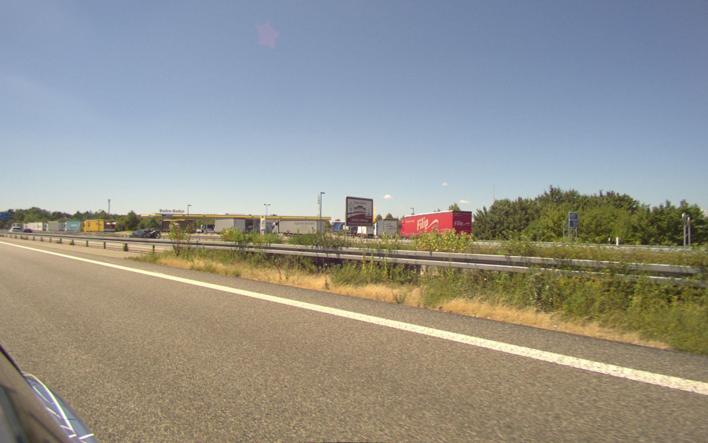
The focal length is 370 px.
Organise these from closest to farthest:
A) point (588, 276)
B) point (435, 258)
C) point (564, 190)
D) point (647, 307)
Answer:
point (647, 307)
point (588, 276)
point (435, 258)
point (564, 190)

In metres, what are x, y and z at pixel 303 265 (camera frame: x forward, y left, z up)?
(11.18, 1.38, -1.35)

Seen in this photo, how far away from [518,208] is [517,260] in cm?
4439

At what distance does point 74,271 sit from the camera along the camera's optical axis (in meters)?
12.3

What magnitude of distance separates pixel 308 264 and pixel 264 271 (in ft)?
5.15

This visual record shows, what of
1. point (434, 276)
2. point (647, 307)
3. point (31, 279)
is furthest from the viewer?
point (31, 279)

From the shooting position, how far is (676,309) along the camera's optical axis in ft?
16.7

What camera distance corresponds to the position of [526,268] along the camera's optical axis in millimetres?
6884

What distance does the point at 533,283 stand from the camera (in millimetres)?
6026

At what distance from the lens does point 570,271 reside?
639cm

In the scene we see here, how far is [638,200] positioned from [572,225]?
1252cm

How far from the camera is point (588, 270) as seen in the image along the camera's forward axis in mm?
6227

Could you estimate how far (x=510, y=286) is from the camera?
687 centimetres

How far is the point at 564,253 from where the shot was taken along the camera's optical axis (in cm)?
660

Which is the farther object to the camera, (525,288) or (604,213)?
(604,213)

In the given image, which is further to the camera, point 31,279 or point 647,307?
point 31,279

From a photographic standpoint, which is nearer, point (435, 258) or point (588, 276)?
point (588, 276)

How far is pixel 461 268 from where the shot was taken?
7919 millimetres

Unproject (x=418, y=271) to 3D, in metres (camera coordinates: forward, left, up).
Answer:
(8.66, -1.64, -1.18)

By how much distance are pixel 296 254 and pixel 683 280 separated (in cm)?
878

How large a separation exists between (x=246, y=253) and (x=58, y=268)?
22.1 feet

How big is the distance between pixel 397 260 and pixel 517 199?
47283 millimetres

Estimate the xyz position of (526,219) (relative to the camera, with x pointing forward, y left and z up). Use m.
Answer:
(46.61, -22.52, 0.04)
